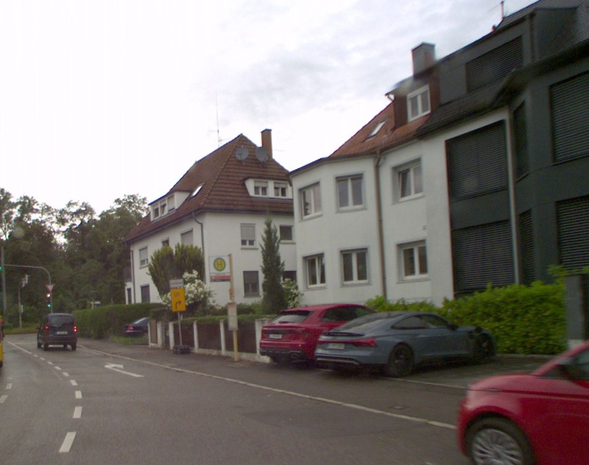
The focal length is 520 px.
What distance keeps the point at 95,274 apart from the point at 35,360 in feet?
181

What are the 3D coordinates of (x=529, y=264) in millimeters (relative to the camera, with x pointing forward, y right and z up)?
(17759, 6698, -1093)

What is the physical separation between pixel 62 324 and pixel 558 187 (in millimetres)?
19562

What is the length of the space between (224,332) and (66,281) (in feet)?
180

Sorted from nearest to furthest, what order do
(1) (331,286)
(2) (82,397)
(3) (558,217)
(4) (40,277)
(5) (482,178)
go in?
(2) (82,397)
(3) (558,217)
(5) (482,178)
(1) (331,286)
(4) (40,277)

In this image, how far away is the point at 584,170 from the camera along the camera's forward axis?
15.8 meters

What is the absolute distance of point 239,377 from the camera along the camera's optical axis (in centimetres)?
1229

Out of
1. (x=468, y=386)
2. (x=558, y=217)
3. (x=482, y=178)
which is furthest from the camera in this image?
(x=482, y=178)

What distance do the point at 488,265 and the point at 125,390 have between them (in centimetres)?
1352

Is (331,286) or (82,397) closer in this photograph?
(82,397)

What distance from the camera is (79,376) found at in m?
12.3

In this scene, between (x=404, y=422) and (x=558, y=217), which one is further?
(x=558, y=217)

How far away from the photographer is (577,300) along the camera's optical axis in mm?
8945

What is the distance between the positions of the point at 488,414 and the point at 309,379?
672 centimetres

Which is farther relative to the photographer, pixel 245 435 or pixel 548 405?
pixel 245 435

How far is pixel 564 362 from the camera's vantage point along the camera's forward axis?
4473 mm

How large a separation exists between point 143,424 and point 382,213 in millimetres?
17317

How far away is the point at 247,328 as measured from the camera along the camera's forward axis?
16.5m

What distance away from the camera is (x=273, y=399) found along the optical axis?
30.7 ft

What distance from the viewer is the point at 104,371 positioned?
44.7 ft

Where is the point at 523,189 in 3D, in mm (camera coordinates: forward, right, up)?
(17756, 6370, 1092)

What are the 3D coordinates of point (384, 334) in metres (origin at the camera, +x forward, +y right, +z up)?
(11.74, 1.82, -2.18)

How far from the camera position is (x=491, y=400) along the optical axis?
4.98m
